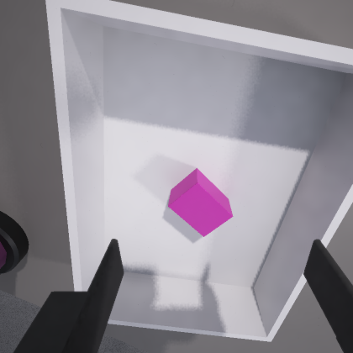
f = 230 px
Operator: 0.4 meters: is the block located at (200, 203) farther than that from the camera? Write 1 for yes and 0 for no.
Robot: 0
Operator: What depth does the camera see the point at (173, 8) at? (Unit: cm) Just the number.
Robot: 16.6
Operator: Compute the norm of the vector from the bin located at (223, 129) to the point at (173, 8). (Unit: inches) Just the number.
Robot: 3.8
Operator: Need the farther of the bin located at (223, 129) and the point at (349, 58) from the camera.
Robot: bin located at (223, 129)
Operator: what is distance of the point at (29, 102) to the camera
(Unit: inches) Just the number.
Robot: 8.1
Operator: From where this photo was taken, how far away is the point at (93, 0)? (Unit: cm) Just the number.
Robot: 11.6
